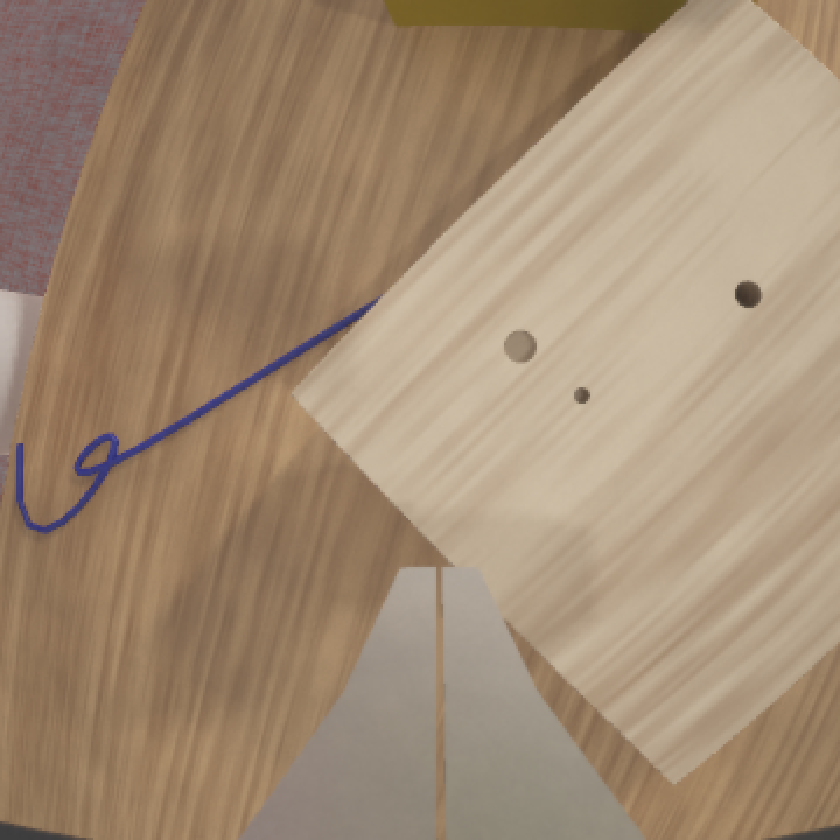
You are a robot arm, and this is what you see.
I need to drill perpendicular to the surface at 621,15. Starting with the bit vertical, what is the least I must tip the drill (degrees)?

90

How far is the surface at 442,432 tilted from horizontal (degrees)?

0

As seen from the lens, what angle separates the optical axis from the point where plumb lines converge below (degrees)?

12

